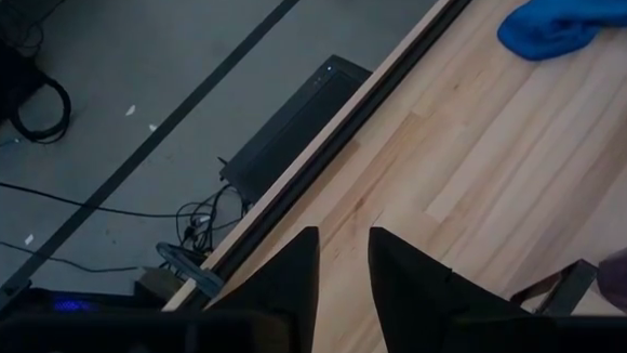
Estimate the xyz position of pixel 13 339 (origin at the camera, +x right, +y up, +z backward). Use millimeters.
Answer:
(-29, -16, -34)

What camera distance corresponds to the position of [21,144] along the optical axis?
1.654 metres

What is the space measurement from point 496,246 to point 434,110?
0.180 metres

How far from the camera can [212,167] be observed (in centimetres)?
145.1

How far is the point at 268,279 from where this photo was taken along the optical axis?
0.069 metres

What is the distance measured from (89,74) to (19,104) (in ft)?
1.179

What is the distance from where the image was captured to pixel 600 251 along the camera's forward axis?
1.168 ft

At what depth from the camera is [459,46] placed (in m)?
0.473

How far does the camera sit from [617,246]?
1.165ft

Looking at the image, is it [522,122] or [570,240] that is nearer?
[570,240]

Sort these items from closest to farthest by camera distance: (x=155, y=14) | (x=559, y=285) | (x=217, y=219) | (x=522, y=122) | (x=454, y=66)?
(x=559, y=285) → (x=522, y=122) → (x=454, y=66) → (x=217, y=219) → (x=155, y=14)

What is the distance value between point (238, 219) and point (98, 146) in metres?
0.777

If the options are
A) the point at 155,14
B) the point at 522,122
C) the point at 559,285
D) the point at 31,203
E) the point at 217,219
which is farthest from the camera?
the point at 155,14

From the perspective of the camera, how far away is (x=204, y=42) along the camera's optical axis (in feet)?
5.546

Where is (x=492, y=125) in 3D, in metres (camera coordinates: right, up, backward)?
(0.218, 0.063, -0.425)

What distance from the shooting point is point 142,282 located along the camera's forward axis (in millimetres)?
1134

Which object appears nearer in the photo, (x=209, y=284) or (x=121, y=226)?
(x=209, y=284)

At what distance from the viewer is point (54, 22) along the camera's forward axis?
6.248 feet

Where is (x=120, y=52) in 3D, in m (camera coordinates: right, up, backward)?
(-0.959, 0.615, -1.752)

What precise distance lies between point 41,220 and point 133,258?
492 millimetres

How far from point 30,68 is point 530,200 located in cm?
213.8

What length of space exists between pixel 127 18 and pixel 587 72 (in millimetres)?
2031

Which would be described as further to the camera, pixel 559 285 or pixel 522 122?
pixel 522 122
